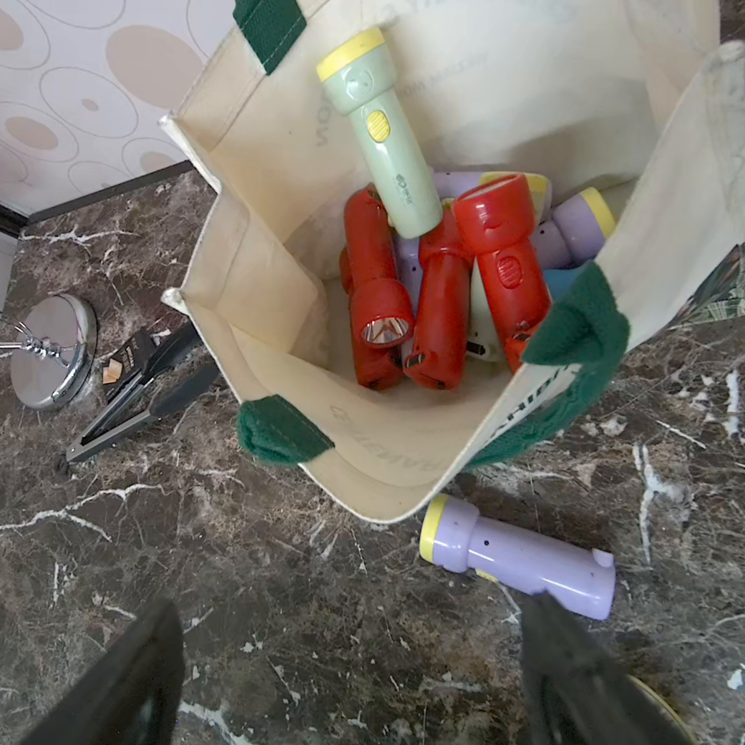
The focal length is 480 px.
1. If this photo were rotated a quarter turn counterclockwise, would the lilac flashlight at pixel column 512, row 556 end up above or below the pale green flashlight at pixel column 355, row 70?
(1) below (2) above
2
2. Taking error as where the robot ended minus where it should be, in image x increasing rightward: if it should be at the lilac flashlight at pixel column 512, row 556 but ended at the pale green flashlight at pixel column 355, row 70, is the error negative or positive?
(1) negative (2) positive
1
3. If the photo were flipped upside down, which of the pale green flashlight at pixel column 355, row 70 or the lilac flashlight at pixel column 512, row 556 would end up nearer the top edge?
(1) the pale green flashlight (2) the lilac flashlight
2
